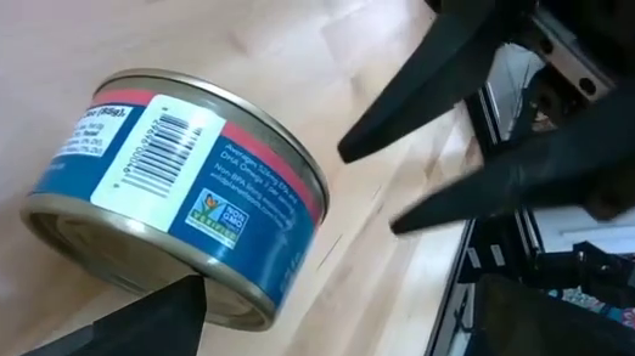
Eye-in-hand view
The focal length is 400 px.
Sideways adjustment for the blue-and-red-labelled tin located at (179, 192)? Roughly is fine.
Left: 4 cm.
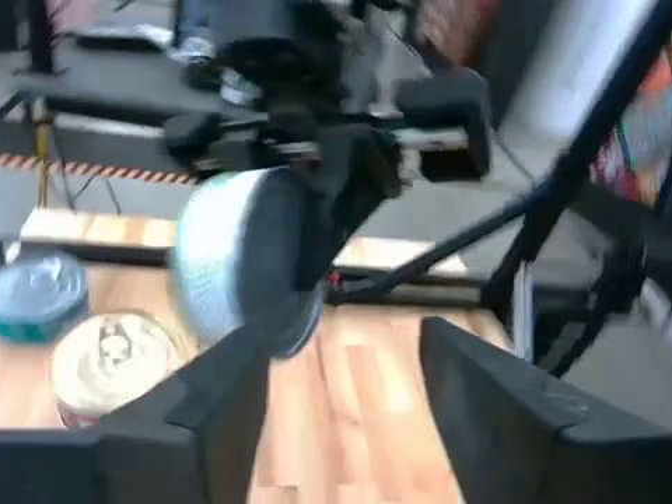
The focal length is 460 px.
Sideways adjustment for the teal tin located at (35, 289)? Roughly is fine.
Left: 25 cm.
